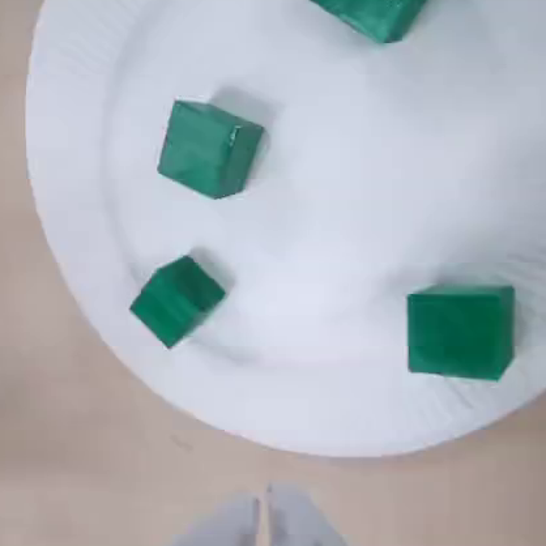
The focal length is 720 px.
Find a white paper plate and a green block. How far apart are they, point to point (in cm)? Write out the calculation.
White paper plate: at (444, 154), depth ≈ 17.3 cm
Green block: at (209, 150), depth ≈ 18.6 cm
Gap across the image ≈ 6.0 cm
Depth gap = 18.6 - 17.3 = 1.3 cm
Distance = √(gap across the image² + depth gap²) = √(6.0² + 1.3²) = 6.1 cm
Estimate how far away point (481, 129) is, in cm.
16.4
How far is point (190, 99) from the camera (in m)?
0.20
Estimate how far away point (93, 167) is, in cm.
23.2
